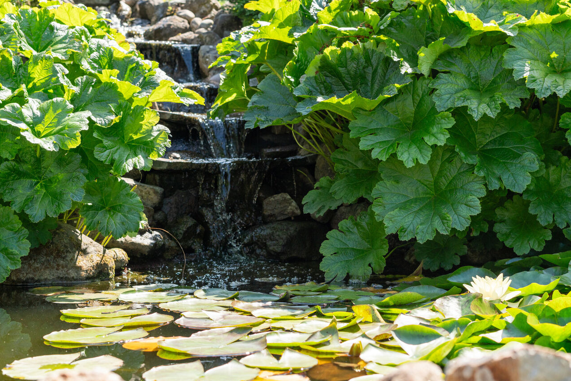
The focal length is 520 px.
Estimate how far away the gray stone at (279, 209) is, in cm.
426.2
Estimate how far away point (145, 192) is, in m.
4.121
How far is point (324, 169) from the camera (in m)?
4.055
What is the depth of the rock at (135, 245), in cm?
351.0
